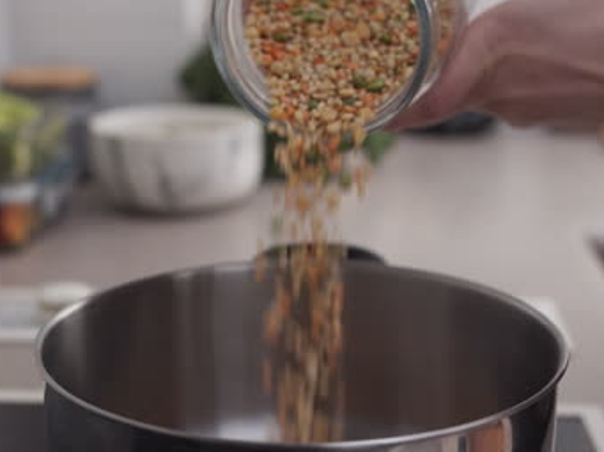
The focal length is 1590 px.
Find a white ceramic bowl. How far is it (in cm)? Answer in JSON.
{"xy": [176, 156], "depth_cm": 149.2}
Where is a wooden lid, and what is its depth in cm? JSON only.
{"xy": [48, 78], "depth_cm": 165.2}
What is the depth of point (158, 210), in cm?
152.6
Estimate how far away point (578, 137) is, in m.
1.887
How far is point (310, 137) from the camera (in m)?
1.036
